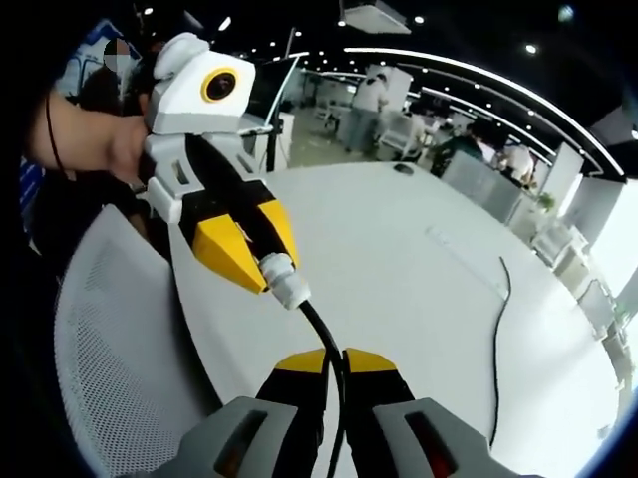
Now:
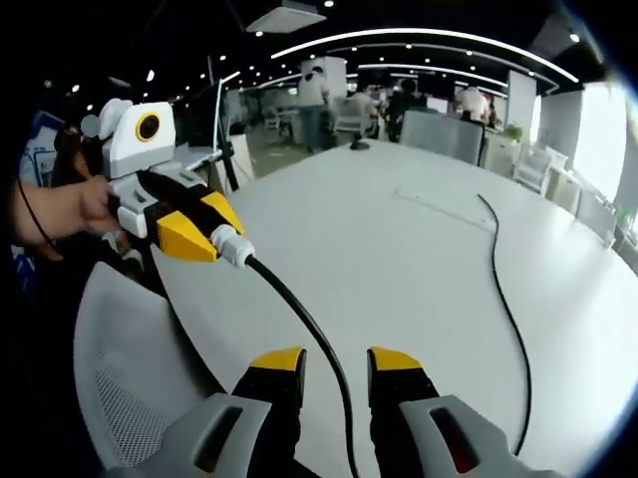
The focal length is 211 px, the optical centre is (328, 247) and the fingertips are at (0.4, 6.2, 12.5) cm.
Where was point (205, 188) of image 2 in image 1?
[264, 188]
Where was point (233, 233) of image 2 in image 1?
[289, 267]
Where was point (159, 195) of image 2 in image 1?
[208, 181]
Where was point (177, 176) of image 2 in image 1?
[234, 159]
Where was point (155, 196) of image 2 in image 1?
[201, 181]
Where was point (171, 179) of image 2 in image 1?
[227, 161]
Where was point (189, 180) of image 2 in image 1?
[248, 171]
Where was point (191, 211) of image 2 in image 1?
[244, 220]
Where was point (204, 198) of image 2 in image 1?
[263, 206]
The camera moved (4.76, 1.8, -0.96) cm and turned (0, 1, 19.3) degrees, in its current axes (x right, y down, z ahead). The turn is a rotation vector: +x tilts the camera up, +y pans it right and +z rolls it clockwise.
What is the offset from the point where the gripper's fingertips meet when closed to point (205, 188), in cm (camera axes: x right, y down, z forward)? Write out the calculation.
Same point in image 1: (264, 188)
Lens distortion: too large to triangulate
Depth ≈ 15.6 cm
Right of the camera ≈ -10.6 cm
Down from the camera ≈ -5.1 cm
From the fingertips = (right, down, depth) - fingertips = (-10.6, -5.1, 15.6) - (0.4, 6.2, 12.5) = (-11.0, -11.3, 3.1) cm
Would closing now pinch that exact spot? no
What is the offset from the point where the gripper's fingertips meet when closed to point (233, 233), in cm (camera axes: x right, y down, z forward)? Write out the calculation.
Same point in image 1: (289, 267)
Lens distortion: too large to triangulate
Depth ≈ 13.4 cm
Right of the camera ≈ -6.5 cm
Down from the camera ≈ -1.0 cm
From the fingertips = (right, down, depth) - fingertips = (-6.5, -1.0, 13.4) - (0.4, 6.2, 12.5) = (-6.9, -7.2, 0.9) cm
Would closing now pinch that exact spot? no
